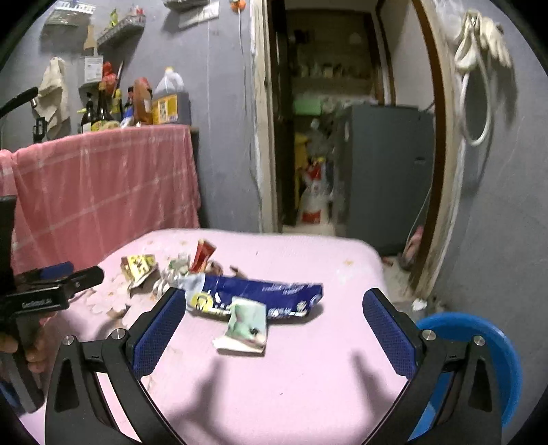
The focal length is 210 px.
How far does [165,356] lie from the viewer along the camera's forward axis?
0.14 m

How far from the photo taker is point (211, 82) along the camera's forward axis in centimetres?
58.0

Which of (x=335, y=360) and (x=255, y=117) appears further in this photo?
(x=255, y=117)

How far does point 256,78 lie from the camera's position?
565 millimetres

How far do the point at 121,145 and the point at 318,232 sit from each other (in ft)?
4.47

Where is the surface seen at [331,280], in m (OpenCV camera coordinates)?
(0.072, 0.062, 0.243)

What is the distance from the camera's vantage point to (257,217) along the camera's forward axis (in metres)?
0.76

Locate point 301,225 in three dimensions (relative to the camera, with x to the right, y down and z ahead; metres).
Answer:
(0.237, -0.029, 1.656)

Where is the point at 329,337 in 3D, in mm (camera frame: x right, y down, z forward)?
(52, 97, 166)

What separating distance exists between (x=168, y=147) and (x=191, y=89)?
0.29m

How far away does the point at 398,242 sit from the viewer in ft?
3.51

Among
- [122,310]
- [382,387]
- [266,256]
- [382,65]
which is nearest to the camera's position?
[382,387]

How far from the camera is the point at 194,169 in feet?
2.13

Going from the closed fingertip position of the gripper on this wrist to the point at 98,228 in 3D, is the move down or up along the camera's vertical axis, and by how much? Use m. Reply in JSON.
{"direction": "up", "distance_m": 0.037}

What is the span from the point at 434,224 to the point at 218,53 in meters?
1.06

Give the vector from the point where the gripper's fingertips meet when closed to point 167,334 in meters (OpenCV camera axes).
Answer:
(-0.051, 0.014, -0.047)

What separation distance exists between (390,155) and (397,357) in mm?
1077

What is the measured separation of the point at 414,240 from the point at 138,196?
1.25 m

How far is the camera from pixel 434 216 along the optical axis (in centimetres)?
68.3

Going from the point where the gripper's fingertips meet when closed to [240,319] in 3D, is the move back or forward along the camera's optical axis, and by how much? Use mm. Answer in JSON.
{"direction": "forward", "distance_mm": 48}

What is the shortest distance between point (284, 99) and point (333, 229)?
1.03m

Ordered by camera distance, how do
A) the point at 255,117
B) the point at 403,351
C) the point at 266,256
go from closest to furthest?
1. the point at 403,351
2. the point at 266,256
3. the point at 255,117

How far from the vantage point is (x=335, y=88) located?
153.0 centimetres

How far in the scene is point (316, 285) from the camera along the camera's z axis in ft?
0.62

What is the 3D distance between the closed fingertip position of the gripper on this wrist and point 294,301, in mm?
72

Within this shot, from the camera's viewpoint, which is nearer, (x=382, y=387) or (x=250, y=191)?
(x=382, y=387)

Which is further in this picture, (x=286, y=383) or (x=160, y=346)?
(x=286, y=383)
